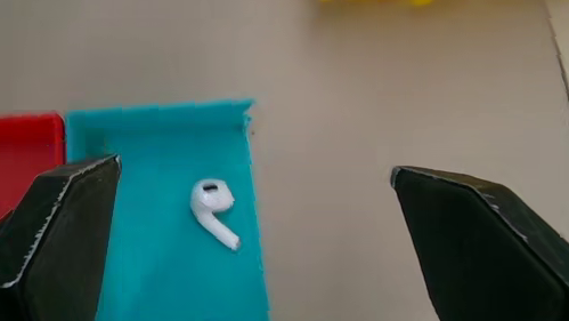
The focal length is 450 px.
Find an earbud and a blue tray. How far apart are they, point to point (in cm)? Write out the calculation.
Earbud: pixel (212, 197), depth ≈ 18.1 cm
Blue tray: pixel (169, 271), depth ≈ 18.0 cm
Gap in the image plane ≈ 3.4 cm
Depth gap = 18.1 − 18.0 = 0.1 cm
Distance = √(gap in the image plane² + depth gap²) = √(3.4² + 0.1²) = 3.4 cm
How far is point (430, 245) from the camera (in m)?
0.09
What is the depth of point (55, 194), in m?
0.07
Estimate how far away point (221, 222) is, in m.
0.19
